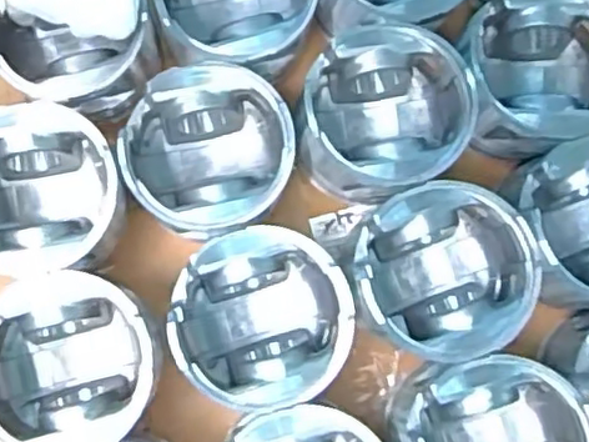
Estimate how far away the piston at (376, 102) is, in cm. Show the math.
Edge pixels: (297, 113), (477, 113)
Physical size ≈ 12.5 cm
Size in the image = 477 − 297 = 180 px
Focal length ≈ 760 px
Distance = focal length × physical size ÷ size in the image = 760 × 12.5 ÷ 180 = 52.8 cm
